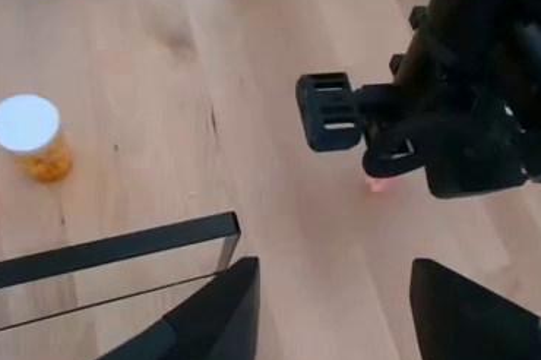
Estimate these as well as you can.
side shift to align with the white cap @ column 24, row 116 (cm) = 20.4 to the left
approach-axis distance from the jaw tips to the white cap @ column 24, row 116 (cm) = 23.7
